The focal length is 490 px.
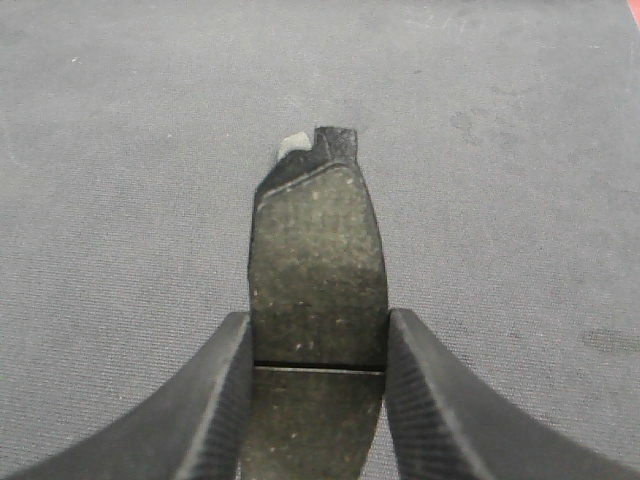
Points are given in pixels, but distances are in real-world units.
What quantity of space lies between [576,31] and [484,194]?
270 mm

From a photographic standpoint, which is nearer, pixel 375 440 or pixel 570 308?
pixel 375 440

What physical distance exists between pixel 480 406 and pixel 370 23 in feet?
1.854

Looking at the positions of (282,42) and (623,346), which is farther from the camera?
(282,42)

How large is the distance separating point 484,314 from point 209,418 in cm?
30.4

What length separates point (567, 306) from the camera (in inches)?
13.79

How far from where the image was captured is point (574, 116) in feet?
1.527

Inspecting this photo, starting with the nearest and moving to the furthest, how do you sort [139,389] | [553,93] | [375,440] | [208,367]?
[208,367]
[375,440]
[139,389]
[553,93]

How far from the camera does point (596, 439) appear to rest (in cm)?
29.7

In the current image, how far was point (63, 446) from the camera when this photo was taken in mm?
309

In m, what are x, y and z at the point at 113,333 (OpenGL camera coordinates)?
(-0.145, -0.078, -0.353)

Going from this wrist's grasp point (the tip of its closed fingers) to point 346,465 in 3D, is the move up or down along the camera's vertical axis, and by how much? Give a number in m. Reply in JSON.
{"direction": "down", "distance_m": 0.039}

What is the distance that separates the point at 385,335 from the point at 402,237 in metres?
0.263

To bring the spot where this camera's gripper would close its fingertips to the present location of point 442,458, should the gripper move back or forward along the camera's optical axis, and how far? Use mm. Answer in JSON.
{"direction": "back", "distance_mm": 41}

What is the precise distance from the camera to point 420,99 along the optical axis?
491mm

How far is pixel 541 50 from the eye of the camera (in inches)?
20.85

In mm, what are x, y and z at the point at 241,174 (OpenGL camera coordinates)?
(-69, 43, -440)

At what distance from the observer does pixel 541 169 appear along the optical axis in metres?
0.428

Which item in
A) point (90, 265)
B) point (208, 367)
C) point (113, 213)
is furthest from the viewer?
point (113, 213)

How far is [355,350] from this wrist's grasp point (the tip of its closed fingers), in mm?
16

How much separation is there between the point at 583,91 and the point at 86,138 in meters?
0.482

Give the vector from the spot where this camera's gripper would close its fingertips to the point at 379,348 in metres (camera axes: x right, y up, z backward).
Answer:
(0.016, -0.004, -0.013)

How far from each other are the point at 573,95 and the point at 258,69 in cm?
31.7

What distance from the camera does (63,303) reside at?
371mm

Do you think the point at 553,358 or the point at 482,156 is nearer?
the point at 553,358

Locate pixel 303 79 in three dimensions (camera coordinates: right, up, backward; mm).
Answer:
(-16, 151, -520)

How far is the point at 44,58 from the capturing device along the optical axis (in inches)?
22.31
